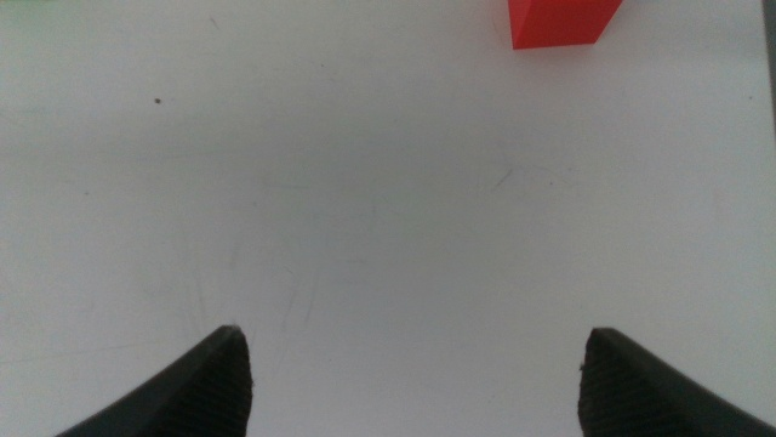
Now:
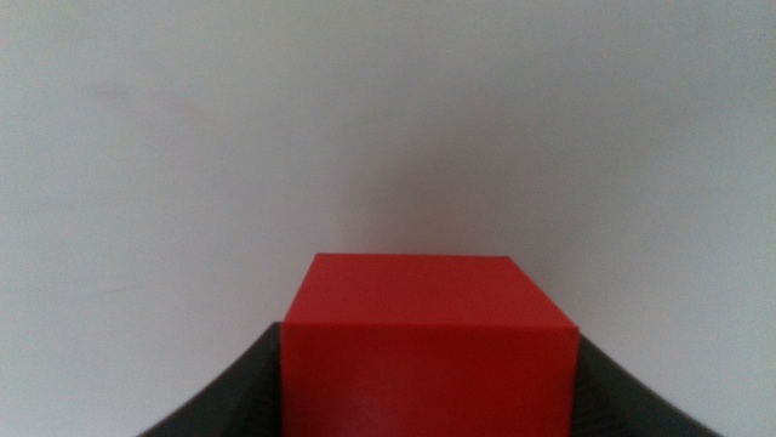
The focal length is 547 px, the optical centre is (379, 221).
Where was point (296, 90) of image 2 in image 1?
out of view
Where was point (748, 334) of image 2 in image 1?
[661, 28]
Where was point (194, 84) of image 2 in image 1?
out of view
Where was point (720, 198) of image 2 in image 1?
out of view
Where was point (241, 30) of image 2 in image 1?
out of view
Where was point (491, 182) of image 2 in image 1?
out of view
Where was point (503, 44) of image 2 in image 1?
out of view
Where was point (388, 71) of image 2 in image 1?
out of view
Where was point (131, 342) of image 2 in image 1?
[371, 24]
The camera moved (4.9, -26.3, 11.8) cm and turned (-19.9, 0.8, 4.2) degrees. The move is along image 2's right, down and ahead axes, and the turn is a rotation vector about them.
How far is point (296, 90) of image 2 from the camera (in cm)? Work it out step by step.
Match in image 1: out of view, so can't triangulate
Depth by eye ≈ 14.5 cm
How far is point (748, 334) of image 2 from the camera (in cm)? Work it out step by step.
Match in image 1: (661, 28)
Lens distortion: small
Without the rotation = (661, 28) rotated by (19.9, -0.8, -4.2) degrees = (688, -251)
Shift in y = -251 - 334 = -585 px
Pixels from centre = -251 - 221 = -472 px
Depth = (focal length * move down - pixels from centre * move ahead) / shift = (547 * (-26.3) - (-472) * 11.8) / (-585) = (-14386.1 - (-5569.6)) / (-585) = -8816.5 / (-585) = 15.1 cm
